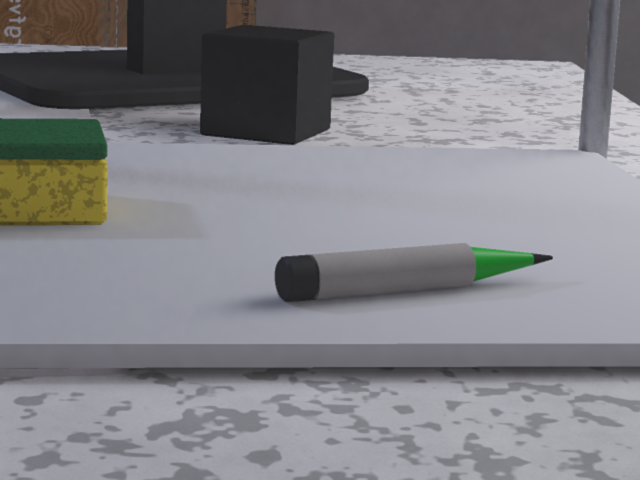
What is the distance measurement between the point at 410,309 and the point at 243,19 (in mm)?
2923

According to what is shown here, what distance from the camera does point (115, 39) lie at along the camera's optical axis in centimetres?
215.8

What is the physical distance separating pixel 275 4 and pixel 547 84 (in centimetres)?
372.4

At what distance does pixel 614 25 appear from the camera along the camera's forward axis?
2.498 feet

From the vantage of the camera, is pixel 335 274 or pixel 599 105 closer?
pixel 335 274

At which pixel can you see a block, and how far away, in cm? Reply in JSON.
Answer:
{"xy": [266, 83], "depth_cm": 81.2}

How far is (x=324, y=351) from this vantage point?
0.458 metres

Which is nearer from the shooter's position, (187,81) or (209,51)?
(209,51)

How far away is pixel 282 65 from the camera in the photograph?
80.7 centimetres

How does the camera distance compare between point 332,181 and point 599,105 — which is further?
point 599,105

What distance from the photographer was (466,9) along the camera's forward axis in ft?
14.406

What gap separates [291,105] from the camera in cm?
81.0

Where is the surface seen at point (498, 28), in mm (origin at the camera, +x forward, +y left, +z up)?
(4348, -489, 579)

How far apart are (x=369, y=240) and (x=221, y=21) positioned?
0.421 meters

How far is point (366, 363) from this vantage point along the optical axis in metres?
0.461

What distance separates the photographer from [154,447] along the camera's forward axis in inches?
15.73

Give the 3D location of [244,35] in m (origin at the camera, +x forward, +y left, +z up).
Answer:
(0.816, 0.039, 0.105)

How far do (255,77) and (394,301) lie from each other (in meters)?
0.331
